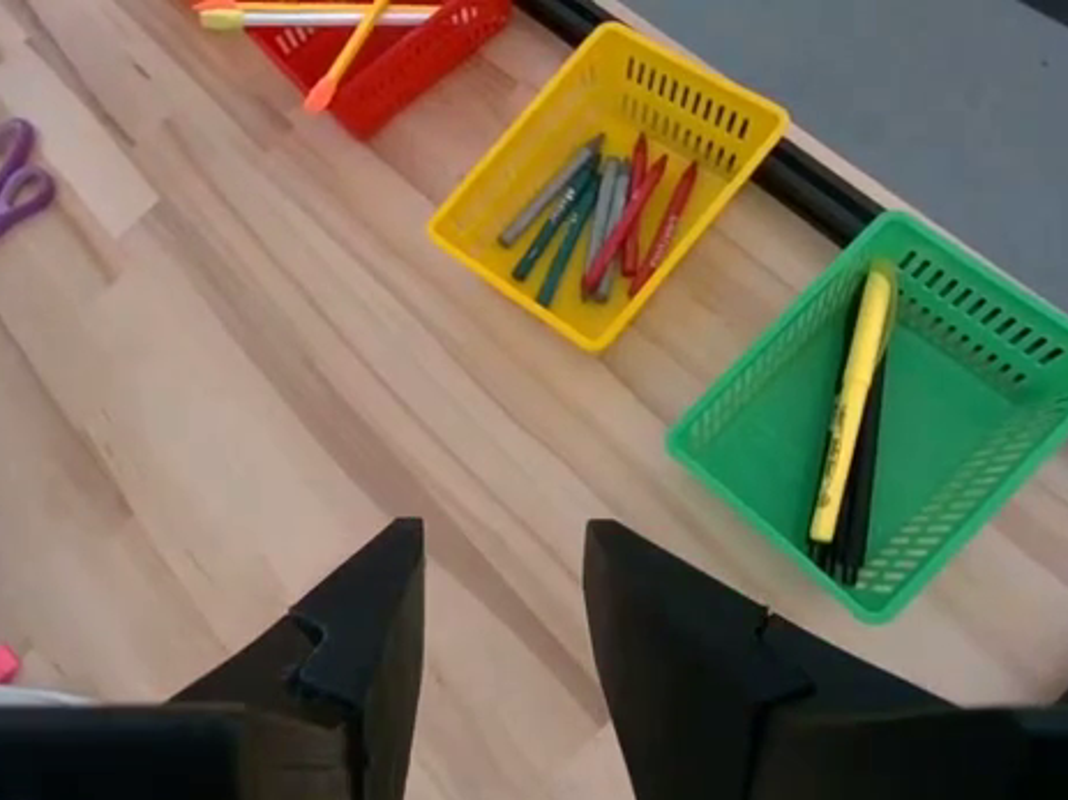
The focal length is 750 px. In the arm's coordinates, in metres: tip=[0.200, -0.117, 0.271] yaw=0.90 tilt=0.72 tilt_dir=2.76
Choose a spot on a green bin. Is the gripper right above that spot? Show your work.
Green bin: pixel (898, 416)
Spot straight below the gripper: (599, 634)
Gap right in the image ≈ 0.148 m
Gap up in the image ≈ 0.100 m
Image right, in the arm's axes = (cos(yaw), sin(yaw)) = (cos(0.90), sin(0.90)) = (0.622, 0.783)
Image up, in the arm's axes = (-sin(yaw), cos(yaw)) = (-0.783, 0.622)
Move = gap right · image right + gap up · image up = 0.148 · (0.622, 0.783) + 0.100 · (-0.783, 0.622) = (0.014, 0.178) m
Goal = tip + move = (0.200, -0.117) + (0.014, 0.178) = (0.214, 0.061) m
Length of the move = √(0.014² + 0.178²) = 0.179 m
Lined up (within 0.02 m)? 0.179 ≥ 0.02, so no
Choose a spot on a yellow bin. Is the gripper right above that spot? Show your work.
Yellow bin: pixel (612, 178)
Spot straight below the gripper: (599, 634)
Gap right in the image ≈ 0.022 m
Gap up in the image ≈ 0.244 m
Image right, in the arm's axes = (cos(yaw), sin(yaw)) = (cos(0.90), sin(0.90)) = (0.622, 0.783)
Image up, in the arm's axes = (-sin(yaw), cos(yaw)) = (-0.783, 0.622)
Move = gap right · image right + gap up · image up = 0.022 · (0.622, 0.783) + 0.244 · (-0.783, 0.622) = (-0.177, 0.169) m
Goal = tip + move = (0.200, -0.117) + (-0.177, 0.169) = (0.023, 0.052) m
Length of the move = √((-0.177)² + 0.169²) = 0.245 m
Lined up (within 0.02 m)? 0.245 ≥ 0.02, so no
